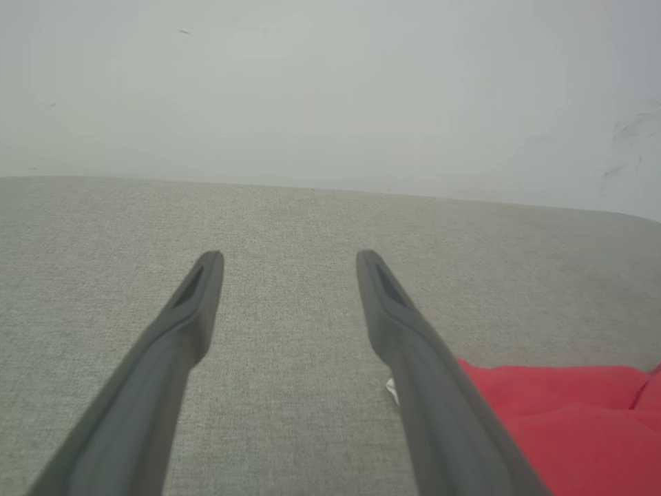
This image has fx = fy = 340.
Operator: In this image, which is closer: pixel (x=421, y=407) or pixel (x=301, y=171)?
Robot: pixel (x=421, y=407)
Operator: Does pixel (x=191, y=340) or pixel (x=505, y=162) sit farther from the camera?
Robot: pixel (x=505, y=162)
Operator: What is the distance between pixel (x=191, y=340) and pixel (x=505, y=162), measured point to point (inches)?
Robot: 28.7
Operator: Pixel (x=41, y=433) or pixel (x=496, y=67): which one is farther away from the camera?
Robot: pixel (x=496, y=67)
